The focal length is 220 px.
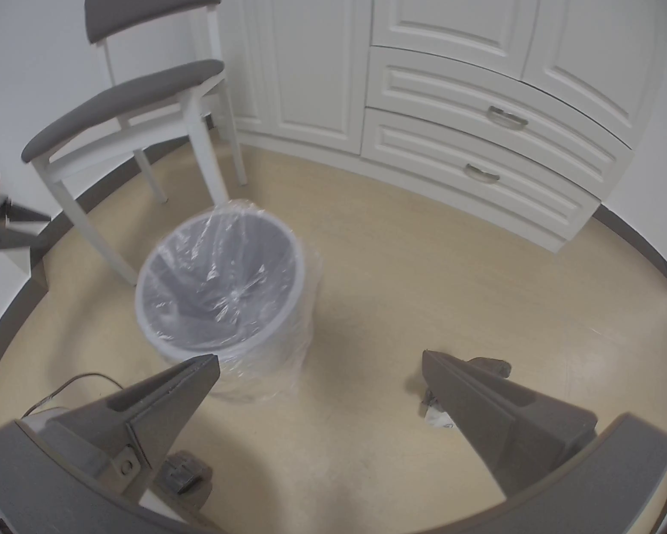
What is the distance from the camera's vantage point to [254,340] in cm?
21.2

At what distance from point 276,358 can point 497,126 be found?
0.71 metres

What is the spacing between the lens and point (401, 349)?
44.7 cm

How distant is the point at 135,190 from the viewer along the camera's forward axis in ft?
2.41

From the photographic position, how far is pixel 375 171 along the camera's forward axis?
766 millimetres

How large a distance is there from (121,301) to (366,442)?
68.4cm

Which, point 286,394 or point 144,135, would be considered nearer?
point 144,135

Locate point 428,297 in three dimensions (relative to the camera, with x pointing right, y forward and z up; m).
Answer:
(0.228, 0.519, -0.075)

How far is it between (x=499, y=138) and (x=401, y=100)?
293 millimetres

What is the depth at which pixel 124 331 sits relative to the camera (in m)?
0.41

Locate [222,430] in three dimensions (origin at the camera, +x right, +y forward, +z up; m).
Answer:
(-0.200, 0.334, -0.310)

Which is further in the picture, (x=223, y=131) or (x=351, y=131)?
(x=223, y=131)

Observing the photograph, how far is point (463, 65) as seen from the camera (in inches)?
14.71

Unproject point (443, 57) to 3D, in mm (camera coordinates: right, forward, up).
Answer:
(286, 380, 505)

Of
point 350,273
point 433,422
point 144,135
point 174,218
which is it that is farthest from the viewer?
point 174,218

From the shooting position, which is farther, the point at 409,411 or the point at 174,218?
the point at 174,218

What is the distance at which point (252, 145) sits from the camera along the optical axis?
93.7cm

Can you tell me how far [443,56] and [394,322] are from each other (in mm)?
656

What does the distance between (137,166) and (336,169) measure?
99.8 cm

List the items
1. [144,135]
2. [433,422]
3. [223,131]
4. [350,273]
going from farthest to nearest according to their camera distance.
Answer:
[223,131] > [350,273] > [433,422] > [144,135]

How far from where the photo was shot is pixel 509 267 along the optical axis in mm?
575

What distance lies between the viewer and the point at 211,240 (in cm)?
32.2

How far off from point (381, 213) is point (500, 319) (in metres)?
0.45
